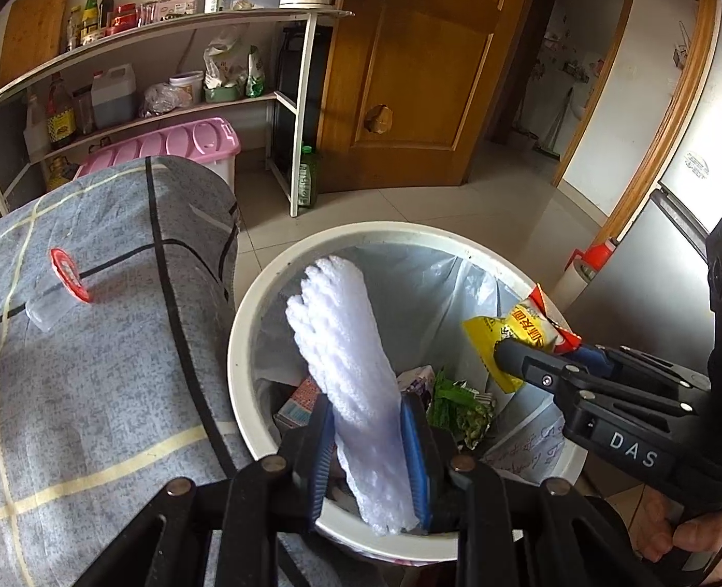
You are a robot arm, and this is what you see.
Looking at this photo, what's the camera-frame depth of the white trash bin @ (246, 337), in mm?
Its depth is about 165 millimetres.
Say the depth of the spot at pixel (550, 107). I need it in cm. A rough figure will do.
It's about 239 centimetres away.
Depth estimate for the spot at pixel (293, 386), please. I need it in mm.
I'd say 220 millimetres.
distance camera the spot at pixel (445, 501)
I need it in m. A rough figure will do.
0.06 metres.
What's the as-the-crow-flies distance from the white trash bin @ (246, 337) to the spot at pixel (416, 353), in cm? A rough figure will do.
My estimate is 19 centimetres.
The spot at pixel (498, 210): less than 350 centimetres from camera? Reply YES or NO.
YES
